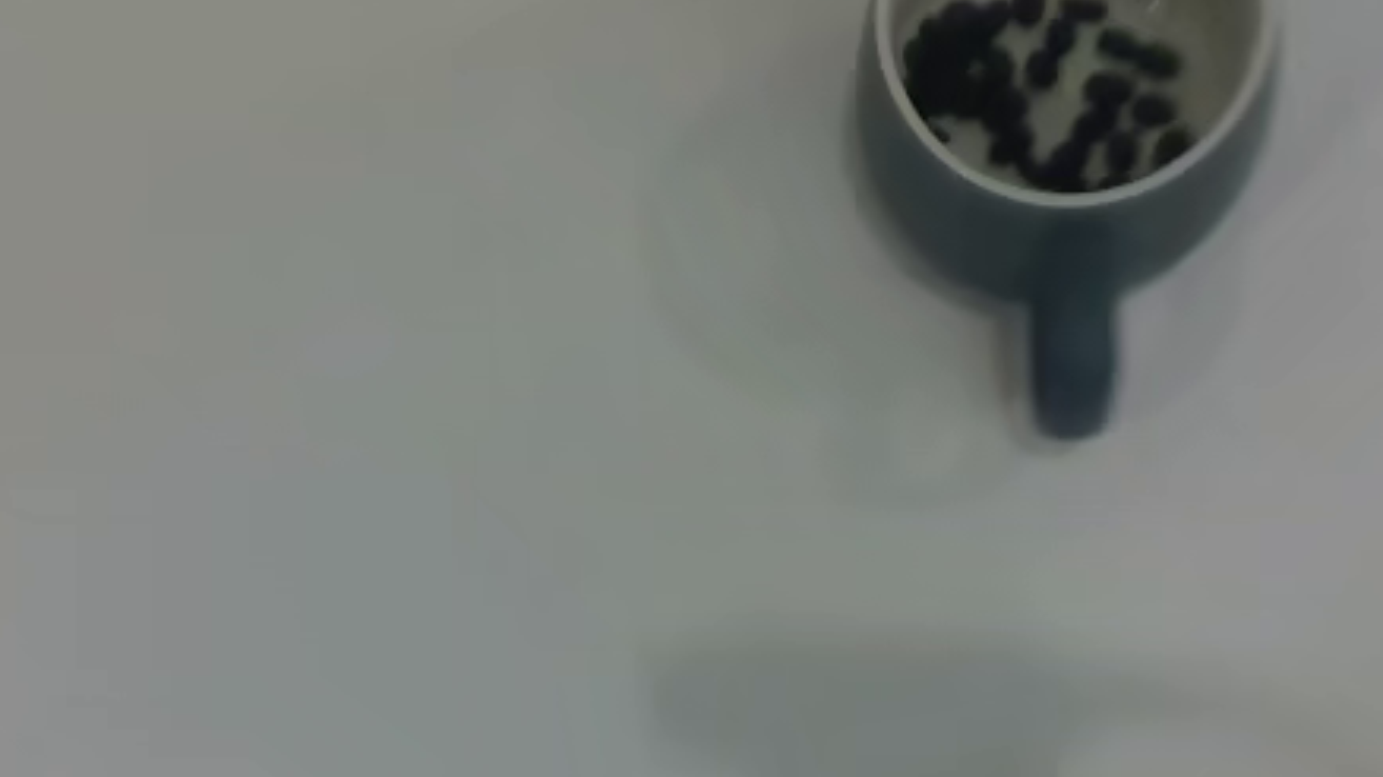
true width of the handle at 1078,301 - 2 centimetres
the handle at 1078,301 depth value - 43 centimetres
